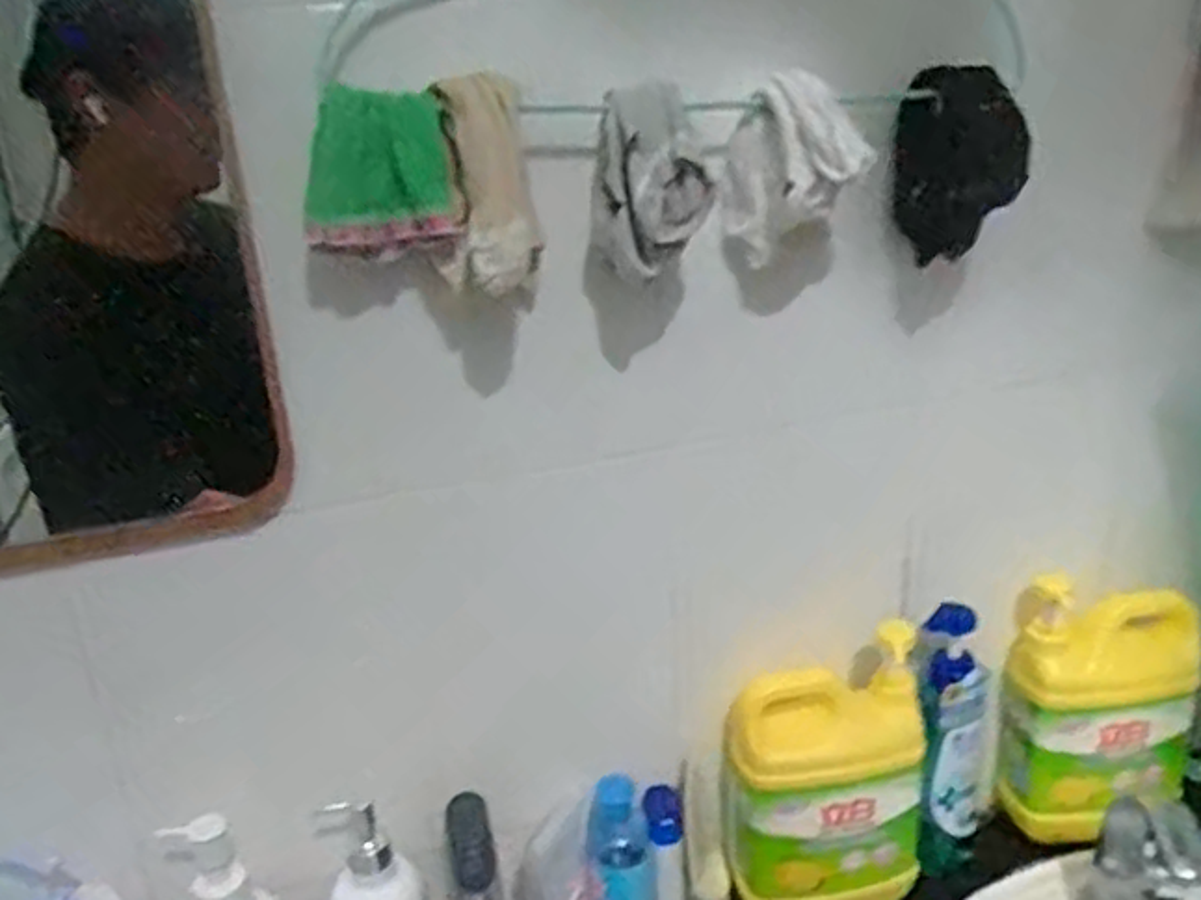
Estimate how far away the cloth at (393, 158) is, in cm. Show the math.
Endpoints: (379, 90), (379, 256)
Real size ≈ 9.1 cm
Size in the image = 256 - 90 = 166 px
Focal length ≈ 1040 px
Depth = focal length × real size / size in the image = 1040 × 9.1 / 166 = 57.0 cm
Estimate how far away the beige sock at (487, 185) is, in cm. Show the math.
Endpoints: (487, 71), (488, 295)
Real size ≈ 12.6 cm
Size in the image = √((488 - 487)² + (295 - 71)²) = 224 px
Depth = focal length × real size / size in the image = 1040 × 12.6 / 224 = 58.5 cm
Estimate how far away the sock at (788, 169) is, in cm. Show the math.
Endpoints: (722, 227), (855, 123)
Real size ≈ 10.4 cm
Size in the image = √((855 - 722)² + (227 - 123)²) = 169 px
Depth = focal length × real size / size in the image = 1040 × 10.4 / 169 = 64.0 cm
